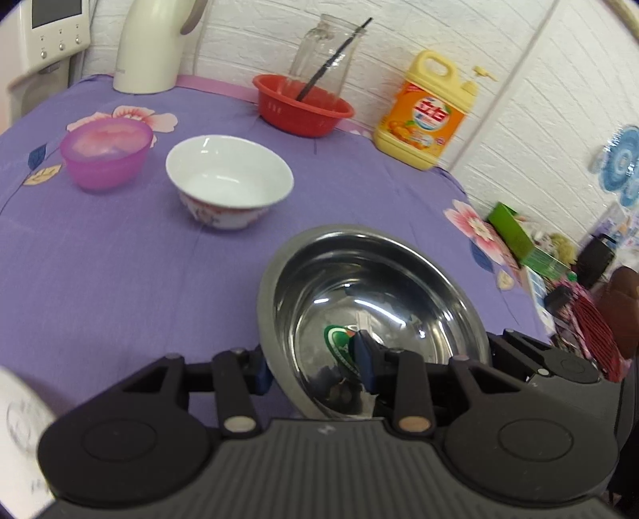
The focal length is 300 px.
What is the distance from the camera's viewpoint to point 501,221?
777 mm

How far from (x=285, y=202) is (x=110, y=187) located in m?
0.19

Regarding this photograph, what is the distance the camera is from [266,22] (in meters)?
0.43

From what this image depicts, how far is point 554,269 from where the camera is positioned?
712 millimetres

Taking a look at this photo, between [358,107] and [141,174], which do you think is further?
[358,107]

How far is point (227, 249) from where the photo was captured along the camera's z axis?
24.1 cm

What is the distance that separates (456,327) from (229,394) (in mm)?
156

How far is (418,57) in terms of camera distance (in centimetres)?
43.7

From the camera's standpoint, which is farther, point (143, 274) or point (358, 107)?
point (358, 107)

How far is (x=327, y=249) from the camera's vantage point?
0.574 feet

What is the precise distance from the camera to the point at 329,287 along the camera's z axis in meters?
0.18

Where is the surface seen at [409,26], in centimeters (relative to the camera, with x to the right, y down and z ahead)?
(16.4, -48.8, 44.5)

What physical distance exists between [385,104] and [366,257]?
1.750 feet

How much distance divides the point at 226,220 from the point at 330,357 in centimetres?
13.4

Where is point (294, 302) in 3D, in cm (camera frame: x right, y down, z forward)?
(-1.9, 2.1, 16.4)

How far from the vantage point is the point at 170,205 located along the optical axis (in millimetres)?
246

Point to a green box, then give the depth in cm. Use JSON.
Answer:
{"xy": [509, 231], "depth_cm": 74.2}

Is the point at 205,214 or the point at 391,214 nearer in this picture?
the point at 205,214
